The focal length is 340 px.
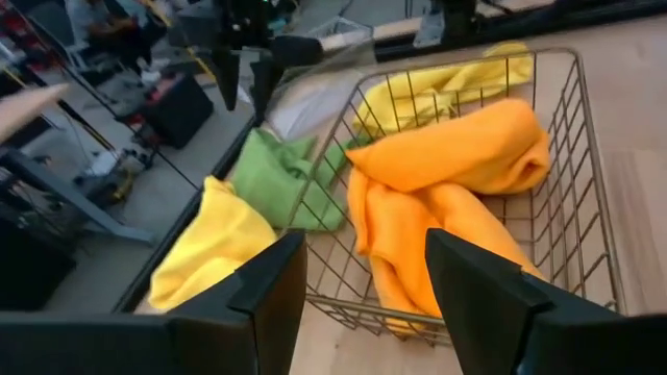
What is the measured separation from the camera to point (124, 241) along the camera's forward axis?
2.360m

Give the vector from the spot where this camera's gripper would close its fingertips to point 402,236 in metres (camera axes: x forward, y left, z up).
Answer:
(0.202, -0.052, -0.023)

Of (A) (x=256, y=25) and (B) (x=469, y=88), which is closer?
(A) (x=256, y=25)

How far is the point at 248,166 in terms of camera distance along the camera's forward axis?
1.674ft

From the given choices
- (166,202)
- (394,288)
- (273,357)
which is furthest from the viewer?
(166,202)

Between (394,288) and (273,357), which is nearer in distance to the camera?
(273,357)

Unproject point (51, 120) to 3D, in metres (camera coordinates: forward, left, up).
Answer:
(3.015, 2.566, 0.638)

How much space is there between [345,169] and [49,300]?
2627mm

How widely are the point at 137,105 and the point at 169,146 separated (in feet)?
1.419

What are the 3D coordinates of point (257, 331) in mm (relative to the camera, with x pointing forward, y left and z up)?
(62, 14, -26)

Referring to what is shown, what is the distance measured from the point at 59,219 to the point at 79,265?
0.509 meters

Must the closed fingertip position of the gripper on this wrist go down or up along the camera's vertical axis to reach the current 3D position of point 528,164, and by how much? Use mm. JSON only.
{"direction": "up", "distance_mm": 46}

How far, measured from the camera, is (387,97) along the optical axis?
50.2cm

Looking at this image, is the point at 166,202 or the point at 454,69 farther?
the point at 166,202

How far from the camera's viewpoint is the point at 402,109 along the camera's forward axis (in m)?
0.484

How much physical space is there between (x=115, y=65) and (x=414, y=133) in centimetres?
424.3

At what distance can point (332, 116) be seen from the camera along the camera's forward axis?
627 mm

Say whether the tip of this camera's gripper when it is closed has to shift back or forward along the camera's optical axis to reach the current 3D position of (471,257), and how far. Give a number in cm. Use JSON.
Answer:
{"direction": "back", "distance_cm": 2.8}

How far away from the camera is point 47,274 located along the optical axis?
224.6 centimetres

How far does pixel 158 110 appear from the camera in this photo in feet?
9.487

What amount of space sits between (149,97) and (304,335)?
325.4 cm

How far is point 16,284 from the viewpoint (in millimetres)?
2099

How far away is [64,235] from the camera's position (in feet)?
8.272

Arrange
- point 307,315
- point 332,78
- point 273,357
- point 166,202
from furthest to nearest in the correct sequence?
point 166,202
point 332,78
point 307,315
point 273,357

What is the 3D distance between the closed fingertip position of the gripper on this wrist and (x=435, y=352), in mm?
241

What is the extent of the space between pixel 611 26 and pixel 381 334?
588 mm

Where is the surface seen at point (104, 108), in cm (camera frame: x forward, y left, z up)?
(322.7, 222.9, 79.3)
